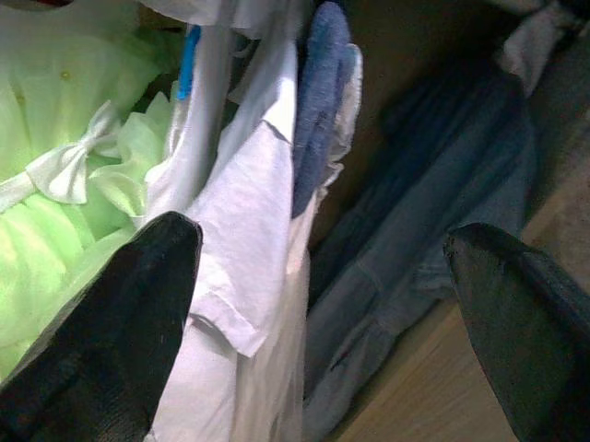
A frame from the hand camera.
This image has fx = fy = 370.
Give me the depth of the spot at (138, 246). 7.3 cm
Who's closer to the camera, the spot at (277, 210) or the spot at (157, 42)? The spot at (277, 210)
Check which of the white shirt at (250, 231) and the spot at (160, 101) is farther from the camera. The spot at (160, 101)
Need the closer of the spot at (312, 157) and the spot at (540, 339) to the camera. The spot at (540, 339)
